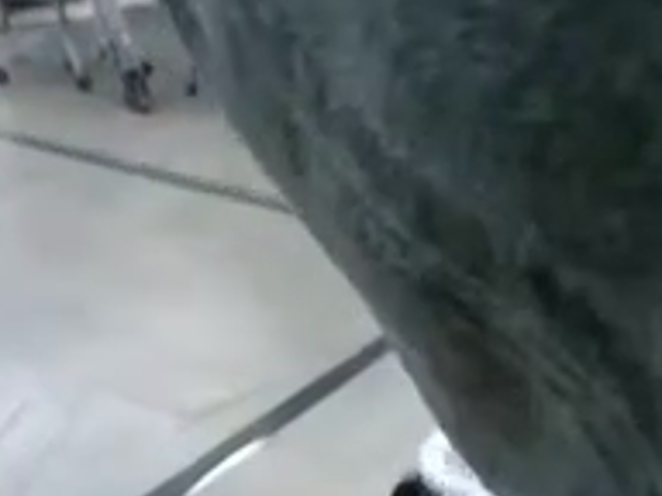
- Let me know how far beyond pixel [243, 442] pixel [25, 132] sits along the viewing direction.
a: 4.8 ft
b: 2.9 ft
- a
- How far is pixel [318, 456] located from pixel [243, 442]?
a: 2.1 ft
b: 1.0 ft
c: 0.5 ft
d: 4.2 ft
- c
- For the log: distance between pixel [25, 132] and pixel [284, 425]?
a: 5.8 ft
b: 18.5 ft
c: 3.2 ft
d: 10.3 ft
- a
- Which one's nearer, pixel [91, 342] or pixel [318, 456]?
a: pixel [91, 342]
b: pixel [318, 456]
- b
